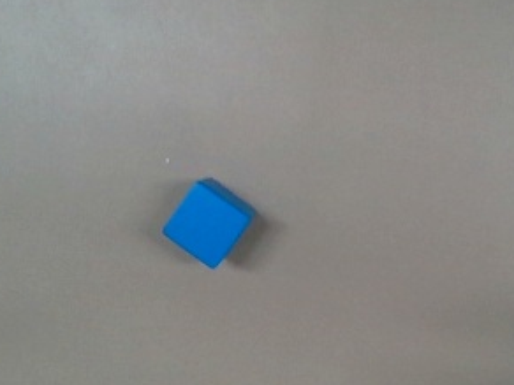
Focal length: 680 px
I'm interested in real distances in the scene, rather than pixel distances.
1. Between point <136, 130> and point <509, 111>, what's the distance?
30.3 cm
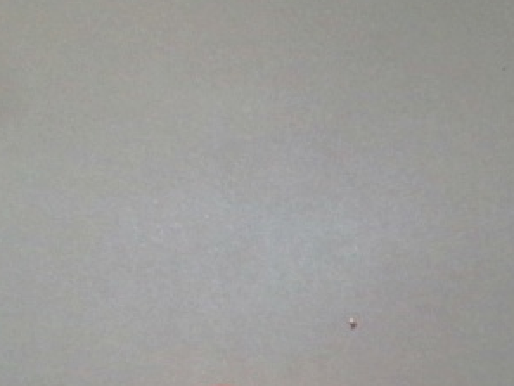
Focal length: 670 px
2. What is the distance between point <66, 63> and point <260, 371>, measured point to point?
16.9 cm
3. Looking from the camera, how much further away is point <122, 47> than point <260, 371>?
4.6 cm
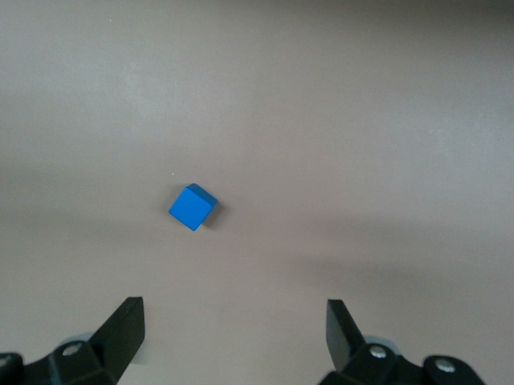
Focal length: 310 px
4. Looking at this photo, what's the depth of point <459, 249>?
51.0 cm
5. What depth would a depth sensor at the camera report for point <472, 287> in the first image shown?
55.0 cm
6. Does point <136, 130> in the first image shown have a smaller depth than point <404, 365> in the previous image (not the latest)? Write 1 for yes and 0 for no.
0
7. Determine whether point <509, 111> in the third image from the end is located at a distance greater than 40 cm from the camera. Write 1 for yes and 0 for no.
1
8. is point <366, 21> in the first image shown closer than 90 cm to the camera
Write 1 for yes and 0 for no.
1
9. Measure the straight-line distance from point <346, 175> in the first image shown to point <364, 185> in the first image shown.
1.8 cm
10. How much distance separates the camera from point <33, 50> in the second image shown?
32.8 cm
